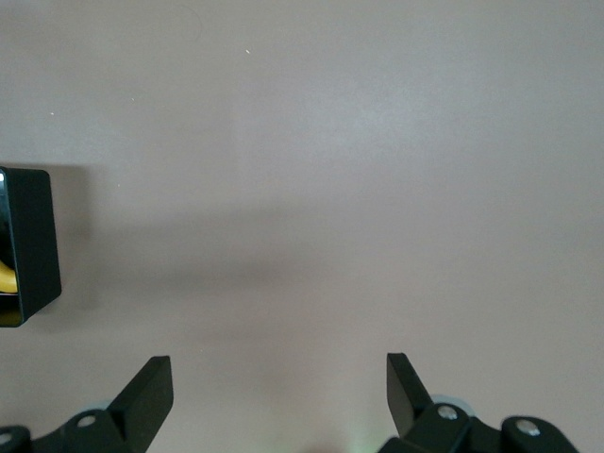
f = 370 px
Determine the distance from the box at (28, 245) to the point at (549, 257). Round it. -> 0.83m
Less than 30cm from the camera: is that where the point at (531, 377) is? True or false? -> false
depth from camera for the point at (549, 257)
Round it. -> 0.61m
